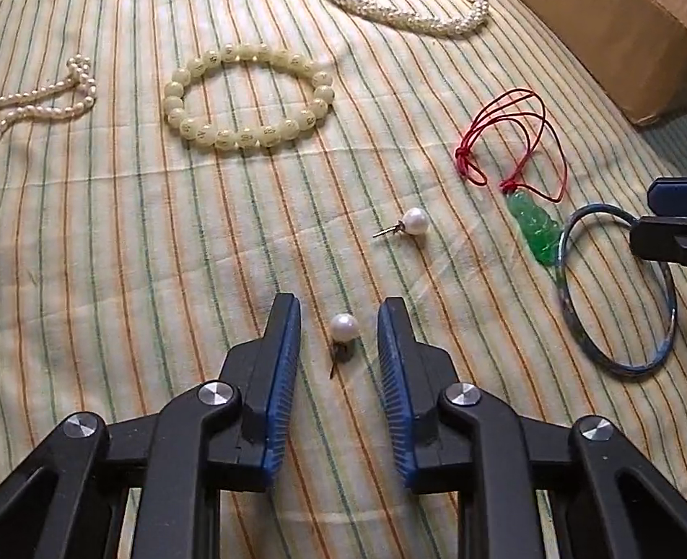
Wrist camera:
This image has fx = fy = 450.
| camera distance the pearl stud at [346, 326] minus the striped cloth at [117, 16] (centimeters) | -3.9 |
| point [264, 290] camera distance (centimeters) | 13.2 |
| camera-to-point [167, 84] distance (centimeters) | 15.0 |
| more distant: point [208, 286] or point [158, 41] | point [158, 41] |
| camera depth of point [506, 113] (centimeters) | 17.6 |
